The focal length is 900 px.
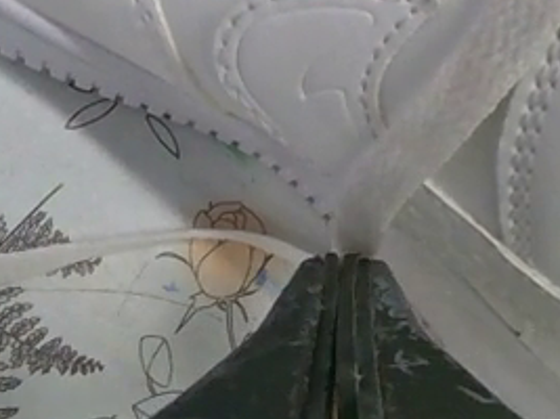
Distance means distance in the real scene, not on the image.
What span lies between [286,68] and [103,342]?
7.7 cm

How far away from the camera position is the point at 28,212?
172 millimetres

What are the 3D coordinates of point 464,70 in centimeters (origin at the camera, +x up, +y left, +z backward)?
(1.6, -2.1, -10.2)

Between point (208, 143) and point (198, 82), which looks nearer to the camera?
point (198, 82)

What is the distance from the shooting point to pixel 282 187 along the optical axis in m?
0.19

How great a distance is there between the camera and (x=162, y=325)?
0.18 m

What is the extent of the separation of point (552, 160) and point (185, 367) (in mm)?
95

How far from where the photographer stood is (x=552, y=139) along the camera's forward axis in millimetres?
101

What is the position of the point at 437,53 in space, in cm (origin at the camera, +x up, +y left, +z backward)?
(1.8, -1.9, -10.4)

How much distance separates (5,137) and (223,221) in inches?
1.73

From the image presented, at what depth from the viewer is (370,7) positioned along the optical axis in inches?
4.17

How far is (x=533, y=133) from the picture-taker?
10.2 cm

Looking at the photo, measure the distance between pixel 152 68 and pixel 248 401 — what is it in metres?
0.07

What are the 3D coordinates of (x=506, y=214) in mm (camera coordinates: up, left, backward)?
(-1, -29, -112)

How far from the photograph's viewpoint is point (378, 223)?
0.12m

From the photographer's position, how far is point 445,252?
126mm

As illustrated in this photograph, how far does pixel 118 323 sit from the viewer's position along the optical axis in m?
0.17

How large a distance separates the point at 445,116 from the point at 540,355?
1.80 inches

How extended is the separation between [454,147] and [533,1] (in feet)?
0.07
